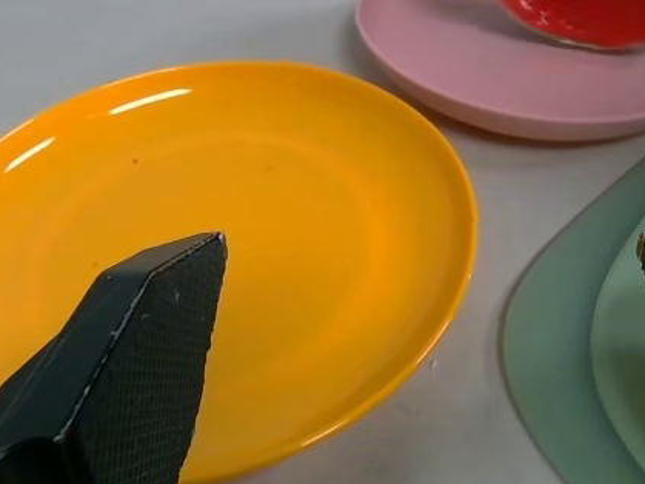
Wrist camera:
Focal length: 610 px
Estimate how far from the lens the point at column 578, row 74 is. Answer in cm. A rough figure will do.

29 centimetres

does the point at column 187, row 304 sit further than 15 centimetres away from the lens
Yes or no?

no

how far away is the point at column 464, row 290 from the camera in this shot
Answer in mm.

197 millimetres

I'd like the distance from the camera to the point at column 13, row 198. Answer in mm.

251 millimetres

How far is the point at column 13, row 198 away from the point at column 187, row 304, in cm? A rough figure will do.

19 centimetres

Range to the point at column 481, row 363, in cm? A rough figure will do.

19 centimetres

